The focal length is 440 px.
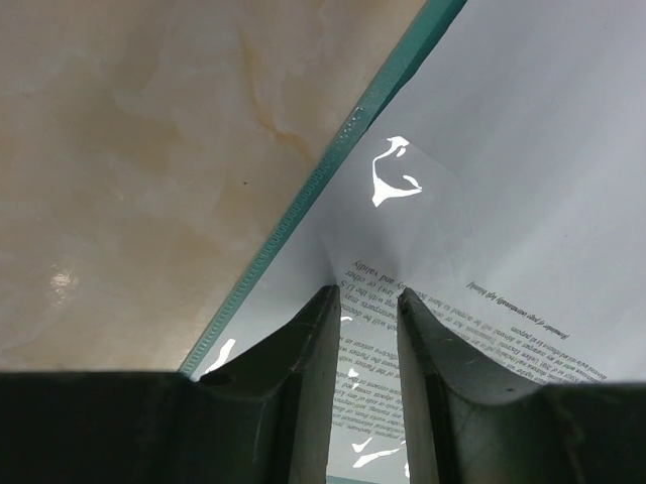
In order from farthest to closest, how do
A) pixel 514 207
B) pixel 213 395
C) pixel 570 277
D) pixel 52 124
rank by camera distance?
pixel 570 277 → pixel 514 207 → pixel 52 124 → pixel 213 395

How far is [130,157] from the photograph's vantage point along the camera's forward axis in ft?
0.380

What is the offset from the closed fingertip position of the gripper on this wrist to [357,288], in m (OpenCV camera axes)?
(-0.002, -0.003, 0.005)

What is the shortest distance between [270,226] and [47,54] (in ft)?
0.218

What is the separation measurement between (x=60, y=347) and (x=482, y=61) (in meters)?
0.154

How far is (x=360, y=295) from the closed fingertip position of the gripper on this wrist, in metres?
0.008

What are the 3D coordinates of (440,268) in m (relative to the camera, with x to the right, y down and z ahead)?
(0.043, 0.010, 0.156)

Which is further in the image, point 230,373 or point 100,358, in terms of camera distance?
point 100,358

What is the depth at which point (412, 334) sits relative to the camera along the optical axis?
0.100 m

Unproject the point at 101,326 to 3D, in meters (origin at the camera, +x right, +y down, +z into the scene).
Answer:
(-0.069, 0.026, 0.143)

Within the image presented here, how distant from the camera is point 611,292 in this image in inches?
7.15

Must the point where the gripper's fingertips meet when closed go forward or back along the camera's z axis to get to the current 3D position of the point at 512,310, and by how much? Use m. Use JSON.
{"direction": "forward", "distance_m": 0.027}

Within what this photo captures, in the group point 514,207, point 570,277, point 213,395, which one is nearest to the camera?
point 213,395

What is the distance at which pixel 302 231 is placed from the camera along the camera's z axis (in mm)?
137

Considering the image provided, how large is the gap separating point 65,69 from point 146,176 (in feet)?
0.097

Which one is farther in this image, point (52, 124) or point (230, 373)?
point (52, 124)

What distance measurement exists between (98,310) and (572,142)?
16.0 centimetres

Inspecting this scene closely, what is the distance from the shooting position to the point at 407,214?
14.1 cm

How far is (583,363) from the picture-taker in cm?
20.8

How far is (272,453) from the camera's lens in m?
0.056

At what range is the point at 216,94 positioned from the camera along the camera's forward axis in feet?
0.364

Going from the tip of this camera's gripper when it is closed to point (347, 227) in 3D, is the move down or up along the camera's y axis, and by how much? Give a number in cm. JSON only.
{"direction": "up", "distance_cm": 2.4}

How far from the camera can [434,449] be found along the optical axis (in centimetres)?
6.4

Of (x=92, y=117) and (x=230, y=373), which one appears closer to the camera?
(x=230, y=373)

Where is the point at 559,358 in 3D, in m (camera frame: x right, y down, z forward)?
(0.115, 0.057, 0.201)

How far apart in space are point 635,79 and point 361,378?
147 millimetres

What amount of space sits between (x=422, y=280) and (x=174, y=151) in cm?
9.3
